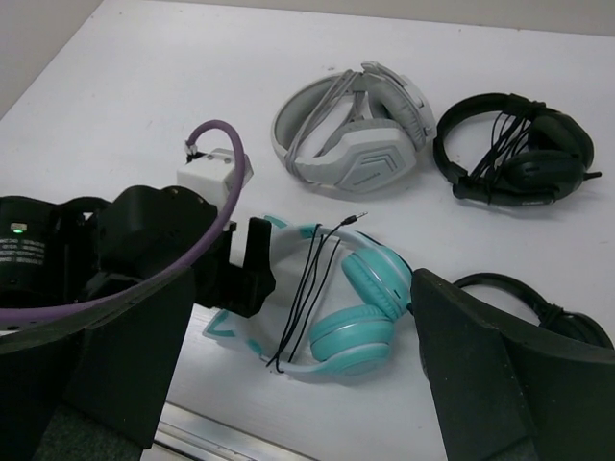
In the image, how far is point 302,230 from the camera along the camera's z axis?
474 mm

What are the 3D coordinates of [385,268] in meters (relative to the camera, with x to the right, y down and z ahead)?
(0.072, 0.042, 0.392)

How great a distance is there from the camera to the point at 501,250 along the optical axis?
457mm

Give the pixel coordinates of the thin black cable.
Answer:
(312, 279)

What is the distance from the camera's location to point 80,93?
69.4cm

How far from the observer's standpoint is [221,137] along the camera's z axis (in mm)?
598

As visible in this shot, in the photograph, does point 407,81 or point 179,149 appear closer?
point 407,81

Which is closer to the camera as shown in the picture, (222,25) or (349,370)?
(349,370)

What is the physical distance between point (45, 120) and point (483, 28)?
78.9cm

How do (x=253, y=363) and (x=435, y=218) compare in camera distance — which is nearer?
(x=253, y=363)

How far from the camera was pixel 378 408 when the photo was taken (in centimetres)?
39.5

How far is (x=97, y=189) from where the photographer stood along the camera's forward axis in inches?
22.93

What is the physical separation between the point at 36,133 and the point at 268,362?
1.965 feet

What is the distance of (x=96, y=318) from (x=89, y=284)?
7.08 inches

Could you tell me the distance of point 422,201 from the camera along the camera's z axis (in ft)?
1.65

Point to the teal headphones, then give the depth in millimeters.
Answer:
(360, 308), 379 millimeters

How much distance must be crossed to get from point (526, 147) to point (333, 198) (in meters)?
0.26

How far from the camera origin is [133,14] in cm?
79.0

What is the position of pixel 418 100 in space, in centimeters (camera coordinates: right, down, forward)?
(12.5, -15.5, 45.7)
